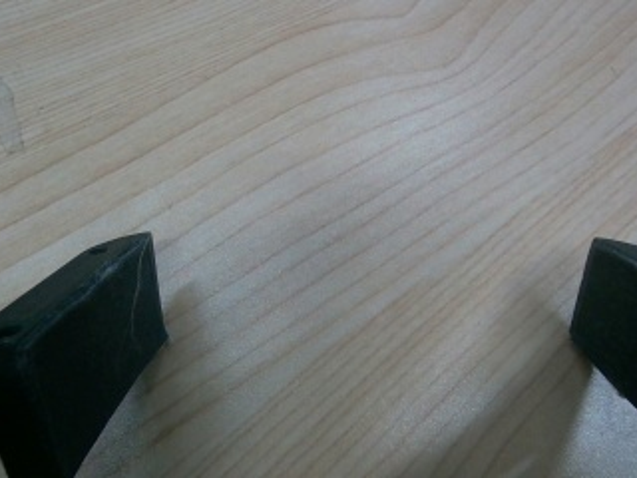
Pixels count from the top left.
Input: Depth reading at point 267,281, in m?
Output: about 0.105 m
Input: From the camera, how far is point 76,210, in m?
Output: about 0.114 m
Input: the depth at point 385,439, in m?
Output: about 0.090 m
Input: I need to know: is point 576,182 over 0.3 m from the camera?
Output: no
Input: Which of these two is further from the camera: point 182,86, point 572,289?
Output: point 182,86
